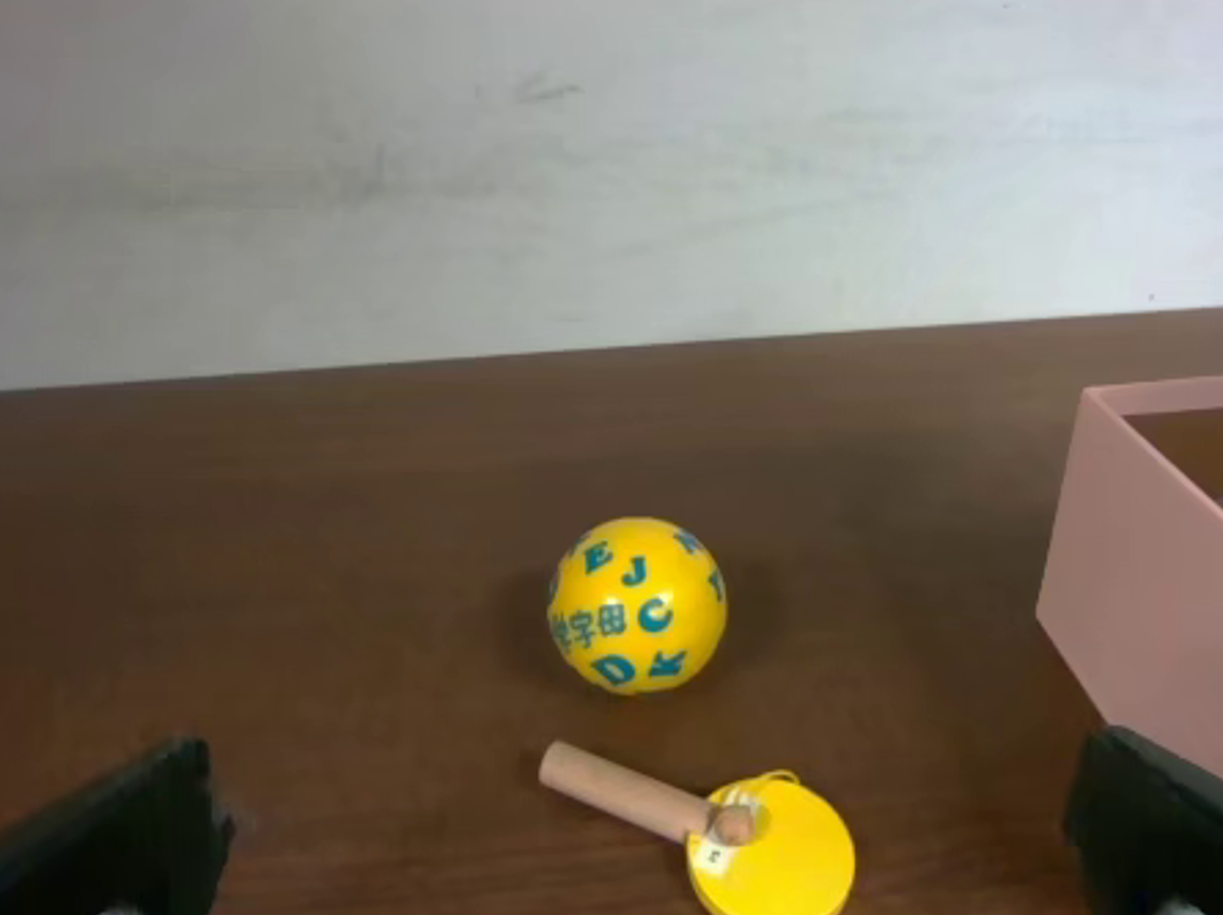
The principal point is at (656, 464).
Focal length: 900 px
The camera defines the axes x right, y down, z forward. What's the position of the wooden handle relative to it in cm?
=> (-2.4, 10.0, 28.7)
quick one: x, y, z of the disc from the camera in cm? axes x right, y down, z forward.
=> (3.5, 12.1, 25.6)
Give the yellow lettered ball's coordinates in the camera frame, in cm, with axes x right, y down, z forward.
=> (-0.7, 4.5, 32.1)
